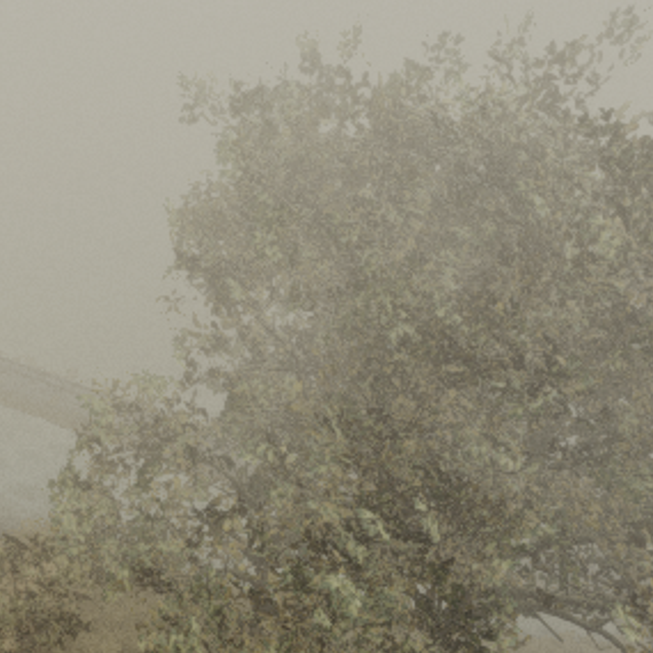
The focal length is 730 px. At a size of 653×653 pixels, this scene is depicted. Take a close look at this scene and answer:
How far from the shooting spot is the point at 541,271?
12034 millimetres

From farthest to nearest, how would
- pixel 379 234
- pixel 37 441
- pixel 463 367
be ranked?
1. pixel 37 441
2. pixel 379 234
3. pixel 463 367

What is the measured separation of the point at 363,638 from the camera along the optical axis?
43.8ft

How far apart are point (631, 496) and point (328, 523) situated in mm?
4921

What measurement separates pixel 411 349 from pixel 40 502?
17.9 m

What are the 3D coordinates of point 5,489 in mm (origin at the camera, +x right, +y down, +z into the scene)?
(-11262, 5705, 24217)

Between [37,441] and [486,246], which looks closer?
[486,246]

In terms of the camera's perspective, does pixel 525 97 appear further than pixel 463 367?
Yes

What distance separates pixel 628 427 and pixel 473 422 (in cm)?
271

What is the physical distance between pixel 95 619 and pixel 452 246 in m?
13.4

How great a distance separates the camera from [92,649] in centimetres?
1715

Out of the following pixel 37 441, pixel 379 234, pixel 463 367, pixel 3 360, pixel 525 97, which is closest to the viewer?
pixel 463 367

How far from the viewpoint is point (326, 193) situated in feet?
48.3

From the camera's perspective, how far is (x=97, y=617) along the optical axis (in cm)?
1876

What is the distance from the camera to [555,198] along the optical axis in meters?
11.3

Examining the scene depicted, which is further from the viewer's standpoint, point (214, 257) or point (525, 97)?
point (214, 257)

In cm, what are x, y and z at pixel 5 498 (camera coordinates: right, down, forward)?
(-1095, 586, 2354)

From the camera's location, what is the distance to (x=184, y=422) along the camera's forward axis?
16.6 metres

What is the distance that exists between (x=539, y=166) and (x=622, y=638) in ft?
91.9
